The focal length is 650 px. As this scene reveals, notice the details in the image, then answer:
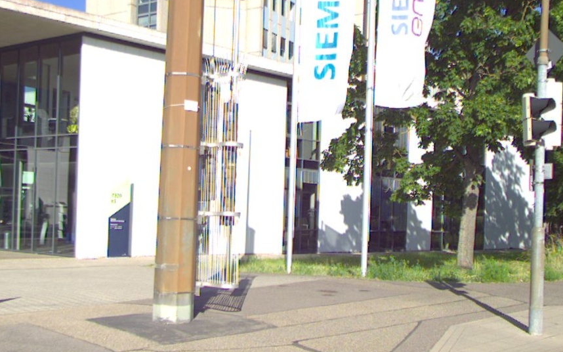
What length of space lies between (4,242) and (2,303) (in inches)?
663

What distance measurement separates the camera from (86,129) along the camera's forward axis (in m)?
22.8

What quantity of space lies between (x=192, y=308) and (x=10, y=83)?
84.1ft

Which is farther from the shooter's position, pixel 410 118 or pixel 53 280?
pixel 410 118

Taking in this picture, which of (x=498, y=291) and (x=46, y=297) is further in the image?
(x=498, y=291)

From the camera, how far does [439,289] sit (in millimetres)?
11796

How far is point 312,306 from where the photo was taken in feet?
31.4

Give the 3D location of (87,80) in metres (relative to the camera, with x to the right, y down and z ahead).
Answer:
(-6.90, -3.27, 22.85)

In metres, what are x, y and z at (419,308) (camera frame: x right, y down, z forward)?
(2.02, 1.88, 9.67)

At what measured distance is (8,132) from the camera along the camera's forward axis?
90.2 ft

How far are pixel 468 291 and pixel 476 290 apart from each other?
0.25m

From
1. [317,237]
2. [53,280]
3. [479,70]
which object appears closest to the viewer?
[53,280]

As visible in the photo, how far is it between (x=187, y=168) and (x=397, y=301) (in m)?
4.14

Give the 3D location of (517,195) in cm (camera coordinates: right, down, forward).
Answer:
(1568, 129, 4485)

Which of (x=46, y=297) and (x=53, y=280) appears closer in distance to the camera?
(x=46, y=297)

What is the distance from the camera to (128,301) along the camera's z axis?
1002 cm

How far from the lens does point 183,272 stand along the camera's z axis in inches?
323

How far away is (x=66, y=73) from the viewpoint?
2661 centimetres

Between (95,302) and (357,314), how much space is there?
13.5 ft

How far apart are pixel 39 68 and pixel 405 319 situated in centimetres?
1954

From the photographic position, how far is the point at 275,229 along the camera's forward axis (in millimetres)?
29143

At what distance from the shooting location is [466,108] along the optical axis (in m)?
15.6

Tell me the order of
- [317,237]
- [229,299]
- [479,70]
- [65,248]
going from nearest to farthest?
1. [229,299]
2. [479,70]
3. [65,248]
4. [317,237]
